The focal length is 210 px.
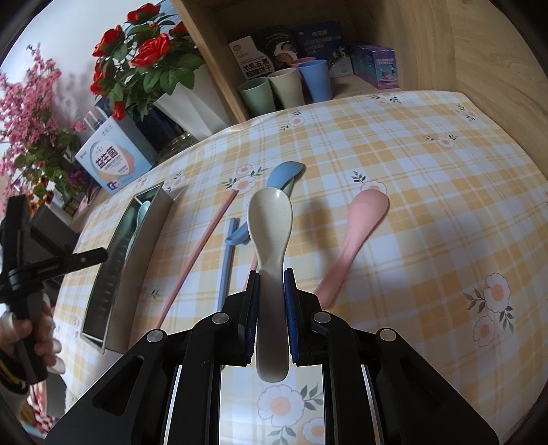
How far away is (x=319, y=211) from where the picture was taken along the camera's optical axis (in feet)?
0.739

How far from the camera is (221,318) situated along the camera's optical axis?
0.078 metres

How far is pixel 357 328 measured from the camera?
144 millimetres

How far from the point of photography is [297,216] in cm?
23.2

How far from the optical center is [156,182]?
440 millimetres

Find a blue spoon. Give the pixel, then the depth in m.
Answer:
(284, 173), 0.259 m

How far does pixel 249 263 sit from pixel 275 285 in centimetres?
10.4

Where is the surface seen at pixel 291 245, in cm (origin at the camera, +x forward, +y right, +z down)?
(21.3, 2.1, 1.9)

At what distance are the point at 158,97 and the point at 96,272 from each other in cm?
39.9

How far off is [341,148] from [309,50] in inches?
18.31

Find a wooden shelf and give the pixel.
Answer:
(427, 41)

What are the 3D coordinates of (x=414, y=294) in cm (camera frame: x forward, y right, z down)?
(13.9, 11.9, 5.6)

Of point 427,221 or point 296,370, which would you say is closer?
point 296,370

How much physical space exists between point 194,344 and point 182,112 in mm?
471

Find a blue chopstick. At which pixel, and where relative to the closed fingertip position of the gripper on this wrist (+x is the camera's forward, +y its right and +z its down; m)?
(227, 259), offset (0.096, -0.048, -0.001)

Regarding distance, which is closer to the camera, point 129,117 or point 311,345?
point 311,345

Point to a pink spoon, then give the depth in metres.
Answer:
(356, 225), 0.194 metres

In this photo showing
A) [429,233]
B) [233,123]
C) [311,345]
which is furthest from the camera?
[233,123]

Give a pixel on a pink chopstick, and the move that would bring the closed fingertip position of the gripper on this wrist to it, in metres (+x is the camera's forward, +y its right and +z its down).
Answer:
[197, 249], offset (0.123, -0.091, -0.009)

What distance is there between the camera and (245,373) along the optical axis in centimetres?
15.0

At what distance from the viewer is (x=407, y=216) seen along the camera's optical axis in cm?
18.2

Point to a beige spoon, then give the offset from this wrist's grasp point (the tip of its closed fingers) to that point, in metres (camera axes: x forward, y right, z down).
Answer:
(270, 219), offset (0.020, -0.001, -0.042)

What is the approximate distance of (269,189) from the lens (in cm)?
16.2
